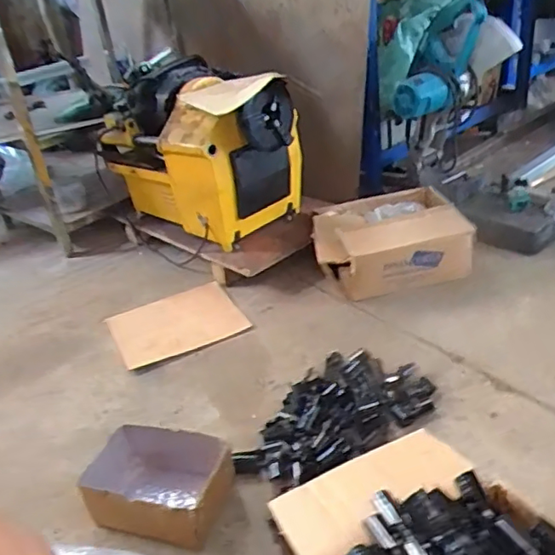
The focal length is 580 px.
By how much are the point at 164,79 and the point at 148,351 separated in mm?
810

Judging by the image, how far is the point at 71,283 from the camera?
176.5 cm

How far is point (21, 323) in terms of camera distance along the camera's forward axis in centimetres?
156.1

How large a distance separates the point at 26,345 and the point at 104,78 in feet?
4.729

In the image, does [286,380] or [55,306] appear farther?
[55,306]

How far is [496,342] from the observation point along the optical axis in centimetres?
121.2

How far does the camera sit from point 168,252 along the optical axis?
70.44 inches

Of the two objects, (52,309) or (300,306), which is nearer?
(300,306)

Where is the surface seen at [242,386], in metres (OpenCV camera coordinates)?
(-0.073, 0.225, 1.197)

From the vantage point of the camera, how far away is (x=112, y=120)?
5.754ft

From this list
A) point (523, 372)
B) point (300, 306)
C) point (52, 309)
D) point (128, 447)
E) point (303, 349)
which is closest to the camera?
point (128, 447)

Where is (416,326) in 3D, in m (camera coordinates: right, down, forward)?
(0.308, 0.108, 1.276)

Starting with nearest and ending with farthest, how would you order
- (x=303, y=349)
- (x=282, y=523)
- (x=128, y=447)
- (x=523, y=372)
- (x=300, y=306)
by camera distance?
(x=282, y=523)
(x=128, y=447)
(x=523, y=372)
(x=303, y=349)
(x=300, y=306)

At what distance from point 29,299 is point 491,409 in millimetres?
1327

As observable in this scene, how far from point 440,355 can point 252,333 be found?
1.404 feet

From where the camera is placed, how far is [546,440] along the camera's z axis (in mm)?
976

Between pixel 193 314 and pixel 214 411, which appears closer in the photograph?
pixel 214 411

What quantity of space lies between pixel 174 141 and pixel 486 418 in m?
0.971

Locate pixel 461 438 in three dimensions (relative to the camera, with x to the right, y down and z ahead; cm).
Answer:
(31.5, 27.6, 98.6)

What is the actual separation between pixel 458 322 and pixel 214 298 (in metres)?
0.604

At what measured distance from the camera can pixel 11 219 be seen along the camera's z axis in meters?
2.102

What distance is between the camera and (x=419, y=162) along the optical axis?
1.786 meters

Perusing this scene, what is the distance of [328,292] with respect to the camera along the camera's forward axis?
1.423 m
